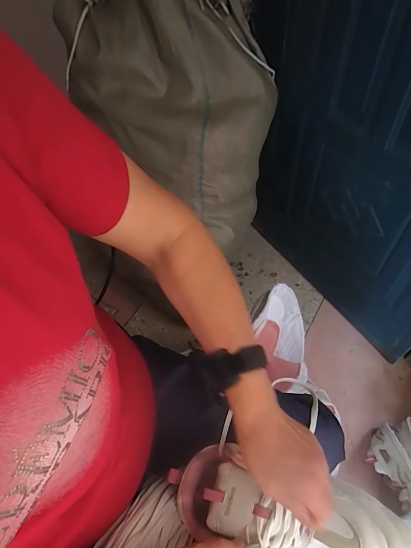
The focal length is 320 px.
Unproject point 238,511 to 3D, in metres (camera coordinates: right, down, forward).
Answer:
(0.037, 0.263, 0.318)

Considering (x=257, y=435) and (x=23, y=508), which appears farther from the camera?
(x=257, y=435)

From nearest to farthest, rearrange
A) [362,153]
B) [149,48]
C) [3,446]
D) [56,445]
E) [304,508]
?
[3,446]
[56,445]
[304,508]
[362,153]
[149,48]

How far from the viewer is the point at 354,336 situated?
0.975 metres

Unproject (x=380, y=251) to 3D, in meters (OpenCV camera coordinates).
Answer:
(0.438, -0.049, 0.794)

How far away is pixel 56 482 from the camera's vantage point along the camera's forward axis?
24.8cm

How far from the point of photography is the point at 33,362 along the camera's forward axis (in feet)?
0.618

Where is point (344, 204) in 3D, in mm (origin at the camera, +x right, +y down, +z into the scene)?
(363, -168, 849)

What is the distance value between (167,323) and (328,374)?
52.5cm

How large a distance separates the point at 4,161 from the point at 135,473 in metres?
0.343

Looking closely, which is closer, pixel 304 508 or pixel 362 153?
pixel 304 508

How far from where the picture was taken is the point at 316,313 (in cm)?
103.9

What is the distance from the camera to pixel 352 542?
0.966ft

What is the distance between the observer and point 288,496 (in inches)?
9.98

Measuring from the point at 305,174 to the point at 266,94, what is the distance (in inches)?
9.83

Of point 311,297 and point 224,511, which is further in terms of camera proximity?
point 311,297

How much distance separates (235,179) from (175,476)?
698 mm

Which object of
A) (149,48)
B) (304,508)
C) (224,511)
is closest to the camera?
(304,508)

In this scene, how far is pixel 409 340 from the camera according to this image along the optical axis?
820 millimetres

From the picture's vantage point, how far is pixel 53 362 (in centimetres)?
19.7

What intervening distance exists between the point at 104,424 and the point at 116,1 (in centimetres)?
112.4

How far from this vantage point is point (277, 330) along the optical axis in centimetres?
62.8

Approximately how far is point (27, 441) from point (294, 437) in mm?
213
